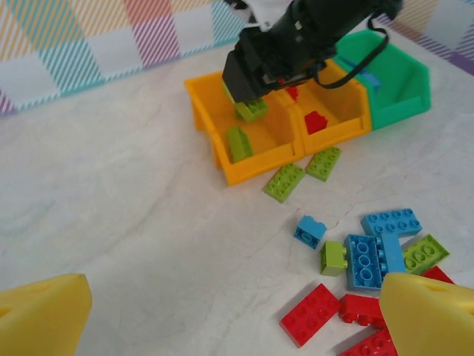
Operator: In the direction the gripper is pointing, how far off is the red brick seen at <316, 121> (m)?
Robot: Approx. 0.396 m.
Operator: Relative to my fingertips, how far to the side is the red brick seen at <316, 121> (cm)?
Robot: 13.6 cm to the right or so.
